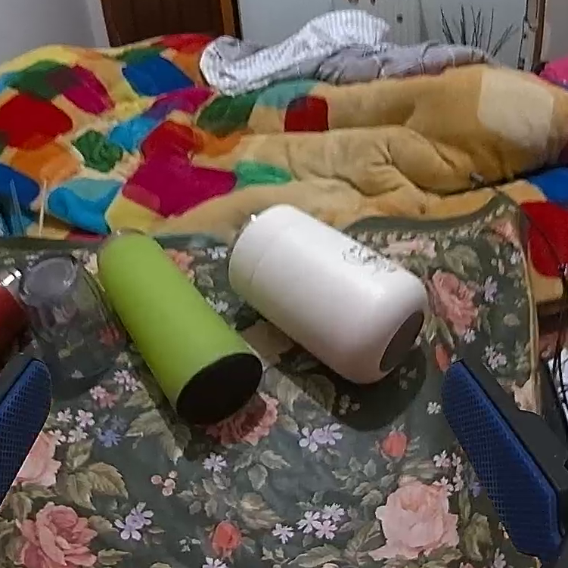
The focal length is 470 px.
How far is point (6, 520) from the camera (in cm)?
25.5
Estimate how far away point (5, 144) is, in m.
0.780
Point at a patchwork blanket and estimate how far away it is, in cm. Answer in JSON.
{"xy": [257, 140], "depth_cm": 77.6}
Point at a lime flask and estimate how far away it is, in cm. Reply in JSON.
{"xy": [181, 321], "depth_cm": 30.8}
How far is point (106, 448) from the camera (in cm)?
30.1
